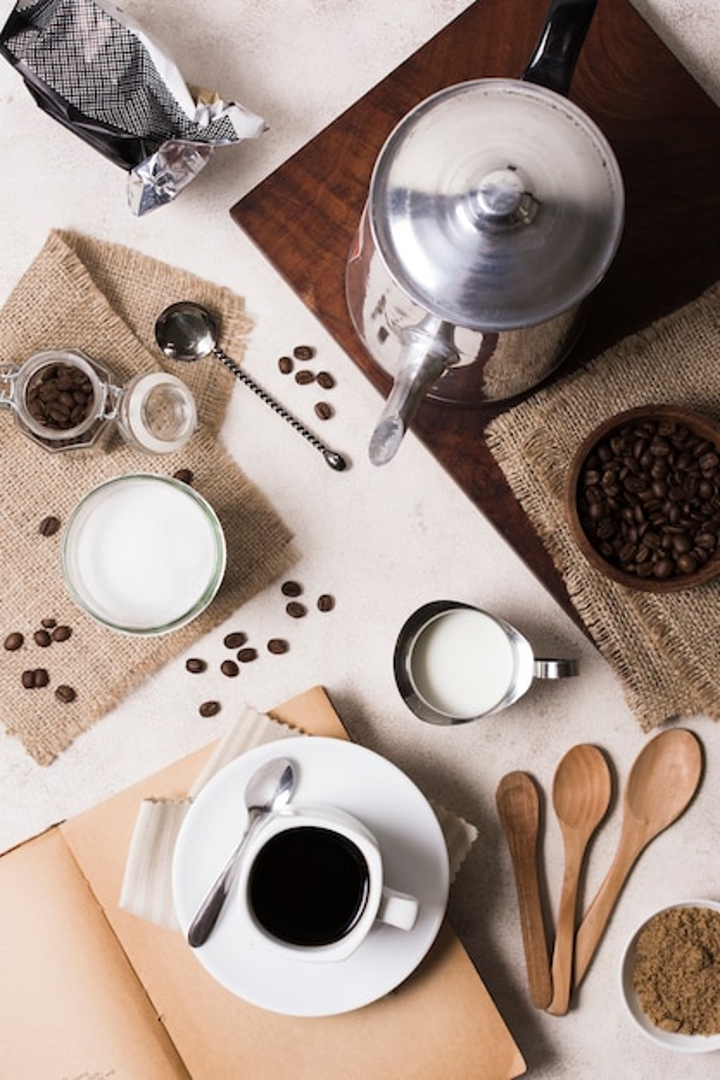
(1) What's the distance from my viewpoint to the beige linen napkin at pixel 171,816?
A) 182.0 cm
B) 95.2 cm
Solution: B) 95.2 cm
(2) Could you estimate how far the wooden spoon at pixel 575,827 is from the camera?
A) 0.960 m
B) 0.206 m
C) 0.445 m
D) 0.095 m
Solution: A) 0.960 m
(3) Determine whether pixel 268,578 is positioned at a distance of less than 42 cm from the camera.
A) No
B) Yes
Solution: A) No
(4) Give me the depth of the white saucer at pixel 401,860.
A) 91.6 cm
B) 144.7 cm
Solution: A) 91.6 cm
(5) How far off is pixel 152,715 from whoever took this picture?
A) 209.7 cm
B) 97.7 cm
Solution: B) 97.7 cm
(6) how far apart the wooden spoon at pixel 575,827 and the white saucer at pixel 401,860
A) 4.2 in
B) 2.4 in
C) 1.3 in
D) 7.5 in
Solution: A) 4.2 in
